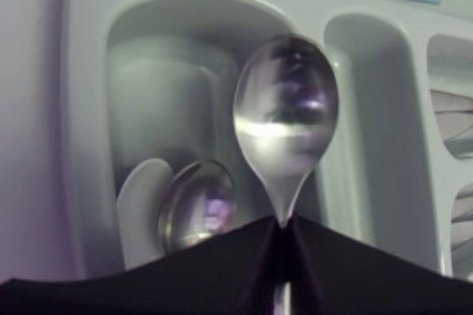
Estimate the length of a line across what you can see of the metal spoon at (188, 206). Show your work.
Real size ≈ 2.1 cm
Edges: (162, 206), (233, 206)
Size in the image = 233 − 162 = 71 px
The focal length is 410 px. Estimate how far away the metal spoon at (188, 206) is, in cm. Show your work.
Distance from the camera = focal length × real size / size in the image = 410 × 2.1 / 71 = 12.1 cm
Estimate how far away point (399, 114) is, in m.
0.150
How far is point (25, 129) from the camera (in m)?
0.104
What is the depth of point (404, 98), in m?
0.149
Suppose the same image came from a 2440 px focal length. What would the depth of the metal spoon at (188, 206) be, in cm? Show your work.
Distance from the camera = focal length × real size / size in the image = 2440 × 2.1 / 71 = 72.2 cm
